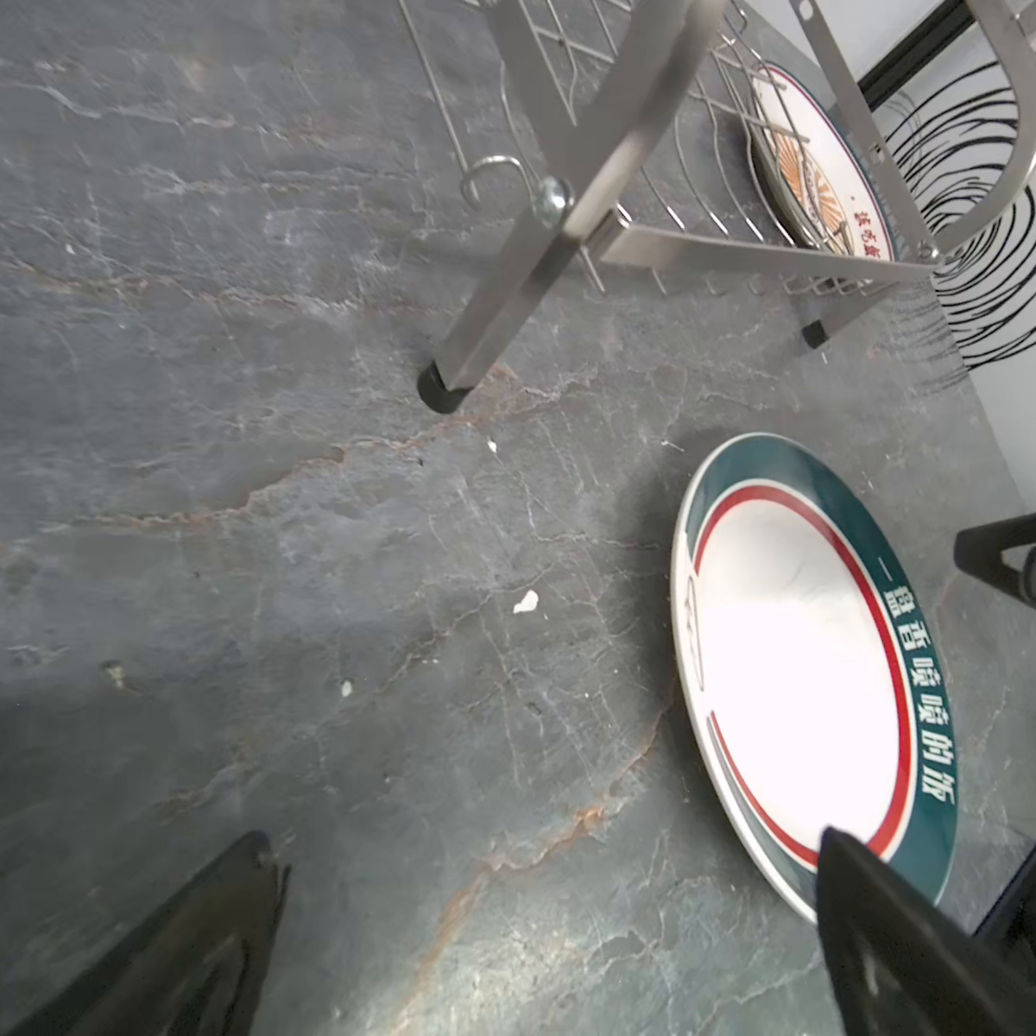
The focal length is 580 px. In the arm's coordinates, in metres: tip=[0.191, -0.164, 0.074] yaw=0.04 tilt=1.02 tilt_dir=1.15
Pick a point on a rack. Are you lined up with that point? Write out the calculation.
Rack: pixel (650, 95)
Going straight down, the gripper lands at: (379, 836)
Offset right in the image ≈ -0.001 m
Offset up in the image ≈ 0.128 m
Image right, in the arm's axes = (cos(yaw), sin(yaw)) = (cos(0.04), sin(0.04)) = (0.999, 0.040)
Image up, in the arm's axes = (-sin(yaw), cos(yaw)) = (-0.040, 0.999)
Move = offset right * image right + offset up * image up = -0.001 * (0.999, 0.040) + 0.128 * (-0.040, 0.999) = (-0.006, 0.128) m
New position = tip + move = (0.191, -0.164) + (-0.006, 0.128) = (0.185, -0.036) m
Length of the move = sqrt((-0.006)^2 + 0.128^2) = 0.128 m
Lined up (within 0.02 m)? 0.128 >= 0.02, so no
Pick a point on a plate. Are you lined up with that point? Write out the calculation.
Plate: pixel (805, 645)
Going straight down, the gripper lands at: (379, 836)
Offset right in the image ≈ 0.207 m
Offset up in the image ≈ 0.070 m
Image right, in the arm's axes = (cos(yaw), sin(yaw)) = (cos(0.04), sin(0.04)) = (0.999, 0.040)
Image up, in the arm's axes = (-sin(yaw), cos(yaw)) = (-0.040, 0.999)
Move = offset right * image right + offset up * image up = 0.207 * (0.999, 0.040) + 0.070 * (-0.040, 0.999) = (0.204, 0.078) m
New position = tip + move = (0.191, -0.164) + (0.204, 0.078) = (0.395, -0.086) m
Length of the move = sqrt(0.204^2 + 0.078^2) = 0.218 m
Lined up (within 0.02 m)? 0.218 >= 0.02, so no
